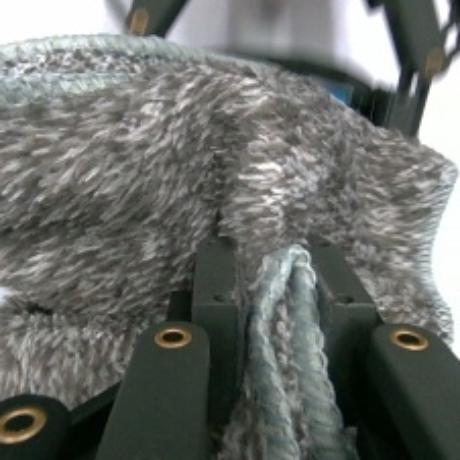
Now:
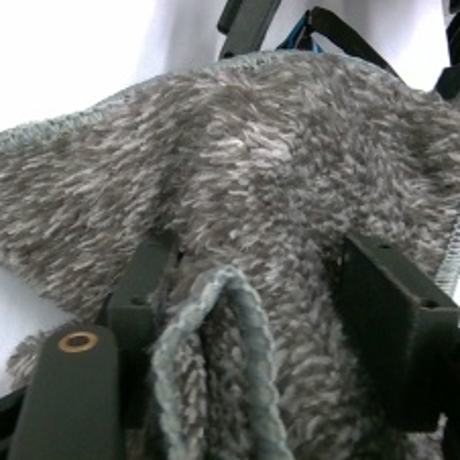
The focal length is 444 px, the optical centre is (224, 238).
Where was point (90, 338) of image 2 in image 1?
on the gripper
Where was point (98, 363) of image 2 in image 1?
on the gripper
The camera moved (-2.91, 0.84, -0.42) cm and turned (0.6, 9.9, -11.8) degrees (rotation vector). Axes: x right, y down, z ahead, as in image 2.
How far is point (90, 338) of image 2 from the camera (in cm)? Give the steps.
Match in image 1: it moves with the camera, so can't triangulate
Estimated depth: about 6.7 cm
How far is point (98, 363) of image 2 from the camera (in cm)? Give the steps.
Match in image 1: it moves with the camera, so can't triangulate
Estimated depth: about 6.2 cm
